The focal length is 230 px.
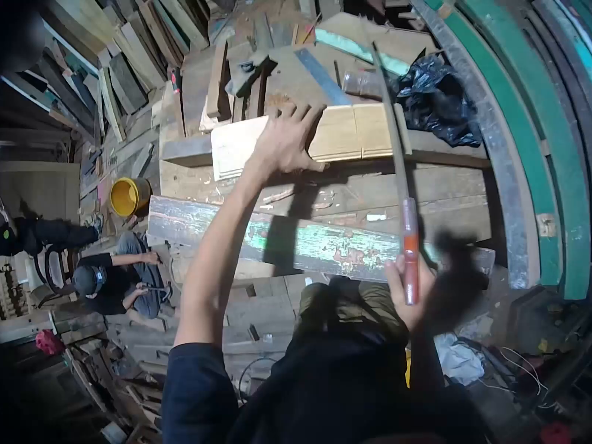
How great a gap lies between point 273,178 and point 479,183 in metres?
0.570

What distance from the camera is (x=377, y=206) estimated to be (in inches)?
20.51

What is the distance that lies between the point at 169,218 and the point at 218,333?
362 mm

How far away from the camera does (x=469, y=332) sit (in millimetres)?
1215

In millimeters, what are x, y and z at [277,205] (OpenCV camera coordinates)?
(-43, -39, 537)

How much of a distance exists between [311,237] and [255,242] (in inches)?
4.77

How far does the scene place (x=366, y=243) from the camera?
47.0 cm

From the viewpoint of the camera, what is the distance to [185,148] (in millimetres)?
440

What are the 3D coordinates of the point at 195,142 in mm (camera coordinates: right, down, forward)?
(-222, -169, 438)

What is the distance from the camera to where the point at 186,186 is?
0.560m

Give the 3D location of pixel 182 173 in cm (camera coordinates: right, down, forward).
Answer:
(-31.1, -13.0, 55.8)

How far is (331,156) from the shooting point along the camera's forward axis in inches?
15.50

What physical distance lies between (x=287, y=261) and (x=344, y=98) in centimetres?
41.9

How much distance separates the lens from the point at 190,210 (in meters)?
0.502

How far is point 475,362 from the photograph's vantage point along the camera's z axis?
0.857 m

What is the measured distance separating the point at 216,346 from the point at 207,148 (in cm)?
36.5

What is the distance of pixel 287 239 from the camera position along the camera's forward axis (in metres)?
0.538
